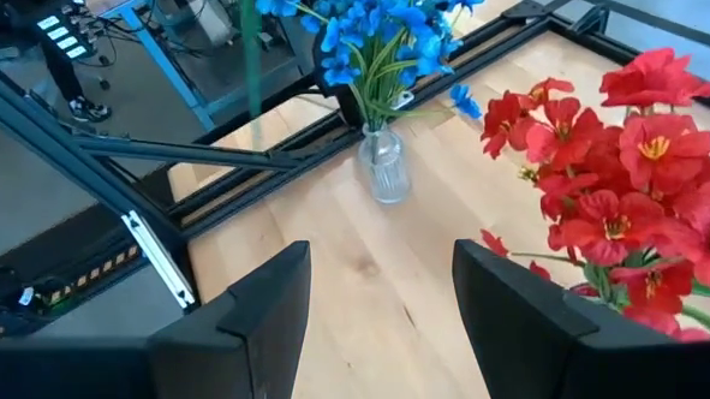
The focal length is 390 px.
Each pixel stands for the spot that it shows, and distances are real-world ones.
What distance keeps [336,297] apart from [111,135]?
342 mm

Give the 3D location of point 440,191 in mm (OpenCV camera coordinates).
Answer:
(121, -11, 555)

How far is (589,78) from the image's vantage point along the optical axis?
1.953 ft

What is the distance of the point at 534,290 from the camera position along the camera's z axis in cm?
7.5

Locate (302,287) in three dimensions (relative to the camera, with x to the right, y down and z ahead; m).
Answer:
(-0.012, 0.020, 0.088)

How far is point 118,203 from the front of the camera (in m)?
0.52

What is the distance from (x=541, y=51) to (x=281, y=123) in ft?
1.53

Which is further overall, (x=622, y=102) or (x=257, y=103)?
(x=257, y=103)

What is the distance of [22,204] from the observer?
218.0 centimetres

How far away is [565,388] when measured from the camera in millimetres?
62

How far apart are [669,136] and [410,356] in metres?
0.35

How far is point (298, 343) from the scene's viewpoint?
0.09m

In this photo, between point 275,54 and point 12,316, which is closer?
point 12,316

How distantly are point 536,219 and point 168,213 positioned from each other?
549 mm

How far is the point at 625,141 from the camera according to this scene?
0.551ft

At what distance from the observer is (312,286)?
1.709 feet

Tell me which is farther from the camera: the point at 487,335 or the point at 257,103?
the point at 257,103

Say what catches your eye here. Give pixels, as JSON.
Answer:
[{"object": "clear vase", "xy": [386, 168]}]
